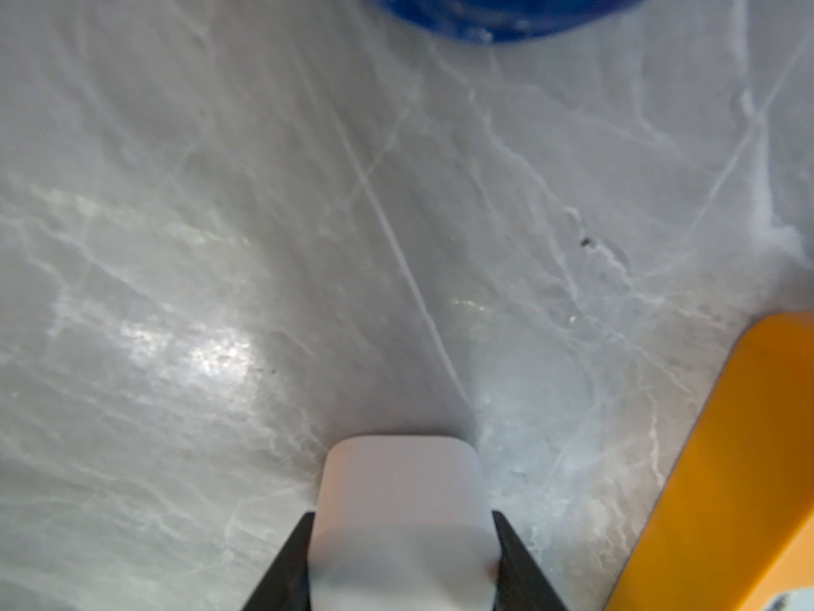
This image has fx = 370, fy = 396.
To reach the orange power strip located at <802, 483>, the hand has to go right.
